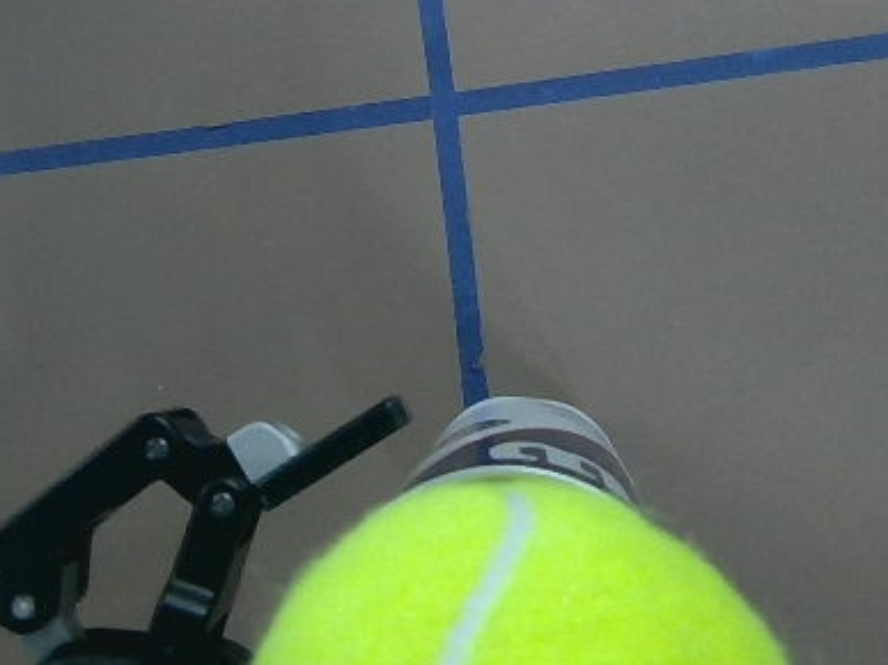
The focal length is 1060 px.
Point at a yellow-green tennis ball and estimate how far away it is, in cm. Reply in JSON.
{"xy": [519, 604], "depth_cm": 12.7}
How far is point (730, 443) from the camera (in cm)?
39.8
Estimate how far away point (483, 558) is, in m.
0.134
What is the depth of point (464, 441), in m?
0.364
